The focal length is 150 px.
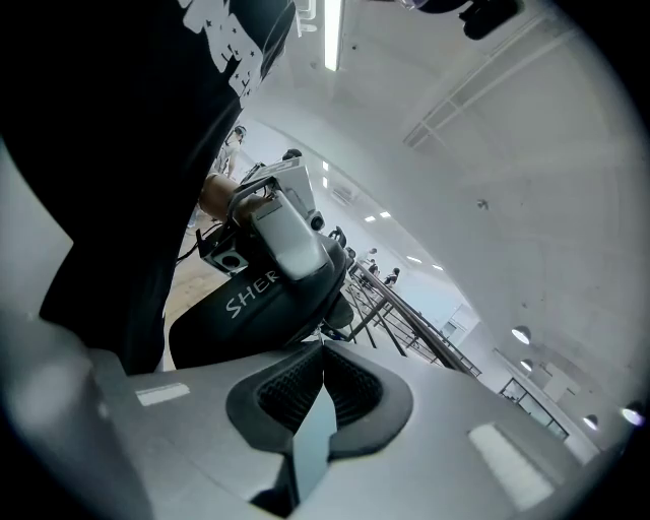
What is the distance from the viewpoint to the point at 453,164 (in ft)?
6.491

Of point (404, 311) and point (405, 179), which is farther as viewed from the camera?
point (405, 179)

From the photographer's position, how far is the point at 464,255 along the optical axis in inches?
114.01

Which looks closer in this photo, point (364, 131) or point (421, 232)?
point (364, 131)

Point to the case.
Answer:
(258, 304)

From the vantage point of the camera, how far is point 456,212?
2.569 metres

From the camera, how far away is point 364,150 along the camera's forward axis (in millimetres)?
2555

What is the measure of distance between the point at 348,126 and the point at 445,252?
344.6 cm

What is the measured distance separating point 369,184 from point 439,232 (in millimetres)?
1867

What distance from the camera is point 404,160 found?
2.462 m

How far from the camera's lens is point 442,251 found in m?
3.055

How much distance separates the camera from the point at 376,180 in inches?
108.25

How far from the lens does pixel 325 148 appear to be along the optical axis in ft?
8.707

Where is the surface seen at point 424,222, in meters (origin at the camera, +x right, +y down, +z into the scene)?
(2.145, -0.886, 2.898)

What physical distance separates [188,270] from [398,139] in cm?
388.8

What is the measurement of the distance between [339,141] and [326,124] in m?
0.473

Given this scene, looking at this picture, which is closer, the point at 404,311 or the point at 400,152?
the point at 404,311

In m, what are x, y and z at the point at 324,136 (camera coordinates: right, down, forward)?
(0.005, -2.565, 2.557)
